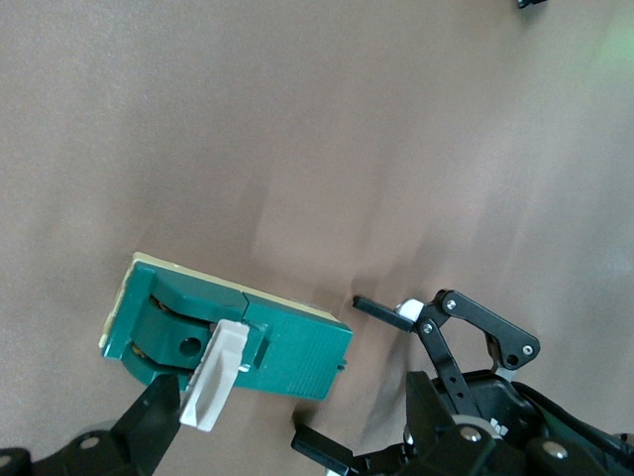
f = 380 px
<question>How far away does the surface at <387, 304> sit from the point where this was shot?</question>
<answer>It's about 255 millimeters away.</answer>
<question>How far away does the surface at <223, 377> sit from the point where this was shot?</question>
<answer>It's about 137 millimeters away.</answer>
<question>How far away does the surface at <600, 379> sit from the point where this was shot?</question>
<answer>It's about 395 millimeters away.</answer>
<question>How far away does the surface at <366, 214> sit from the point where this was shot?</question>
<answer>It's about 235 millimeters away.</answer>
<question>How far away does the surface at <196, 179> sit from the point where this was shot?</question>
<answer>It's about 188 millimeters away.</answer>
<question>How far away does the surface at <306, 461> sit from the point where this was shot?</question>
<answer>It's about 244 millimeters away.</answer>
